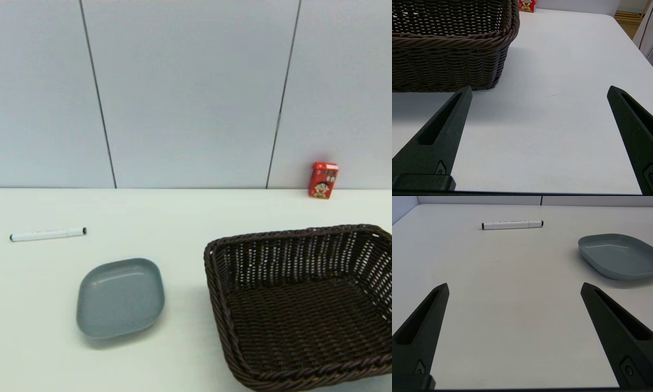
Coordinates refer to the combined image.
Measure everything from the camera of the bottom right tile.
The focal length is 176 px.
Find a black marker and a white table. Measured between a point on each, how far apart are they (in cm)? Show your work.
Black marker: at (512, 224), depth: about 42.4 cm
White table: at (501, 318), depth: about 22.4 cm
Gap across the image: about 20.4 cm
Depth gap = 42.4 - 22.4 = 20.0 cm
Distance = sqrt(gap across the image^2 + depth gap^2) = sqrt(20.4^2 + 20.0^2) = 28.6 cm
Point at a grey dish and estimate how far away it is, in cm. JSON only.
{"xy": [623, 256], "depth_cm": 33.2}
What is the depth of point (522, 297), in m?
0.252
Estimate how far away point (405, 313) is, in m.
0.230
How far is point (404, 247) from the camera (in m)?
0.360
